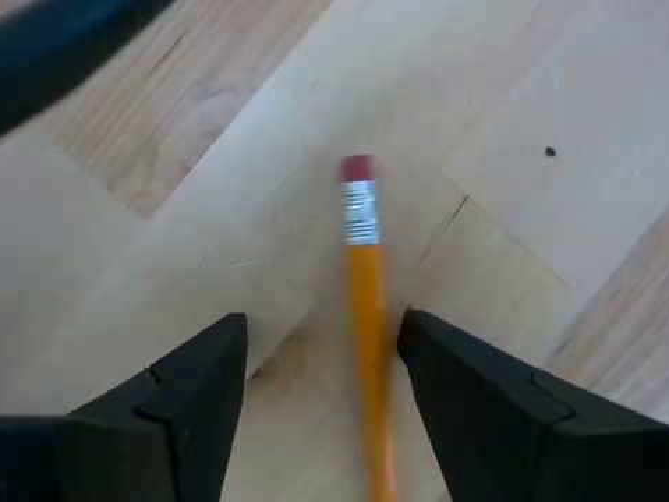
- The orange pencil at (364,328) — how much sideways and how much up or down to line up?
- right 0.7 cm; up 0.4 cm
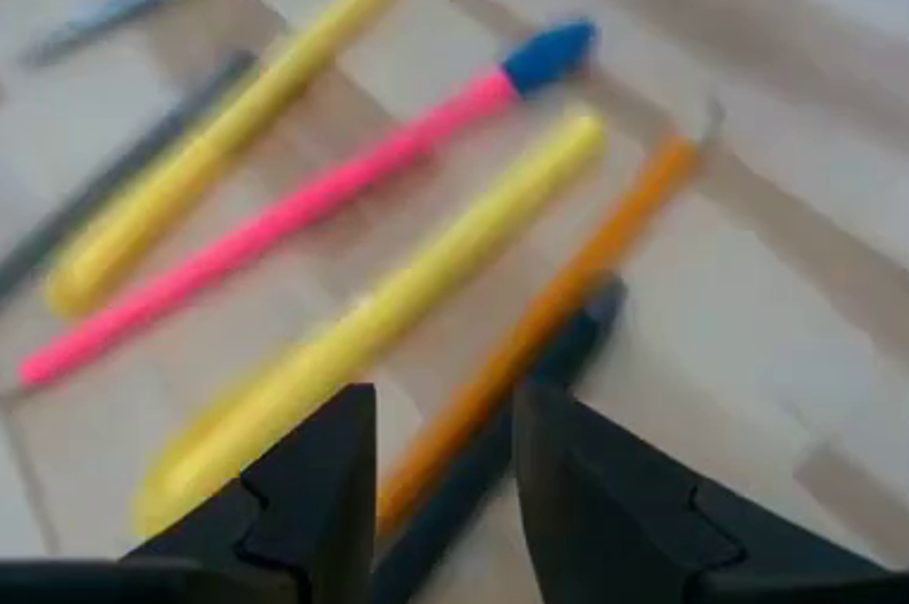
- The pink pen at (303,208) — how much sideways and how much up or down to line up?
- left 3.0 cm; up 0.7 cm
